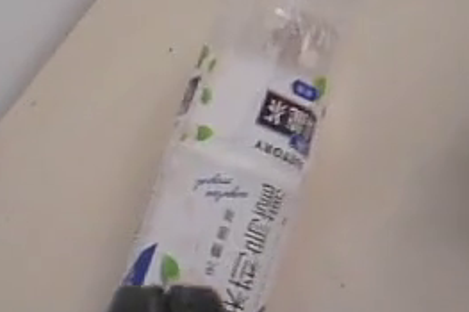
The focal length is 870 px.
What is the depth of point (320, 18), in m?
0.386
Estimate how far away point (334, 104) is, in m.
0.421
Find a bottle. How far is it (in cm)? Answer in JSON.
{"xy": [250, 116], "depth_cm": 37.0}
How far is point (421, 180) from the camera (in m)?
0.388
